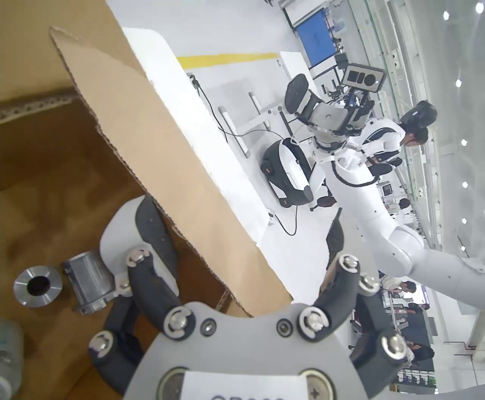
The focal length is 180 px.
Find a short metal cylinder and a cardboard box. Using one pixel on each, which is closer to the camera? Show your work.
Short metal cylinder: pixel (91, 281), depth ≈ 19.3 cm
Cardboard box: pixel (73, 161), depth ≈ 22.8 cm
Depths: 19.3 < 22.8
Closer: short metal cylinder
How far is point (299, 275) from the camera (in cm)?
202.3
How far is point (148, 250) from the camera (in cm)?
7.8
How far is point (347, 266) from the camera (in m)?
0.082
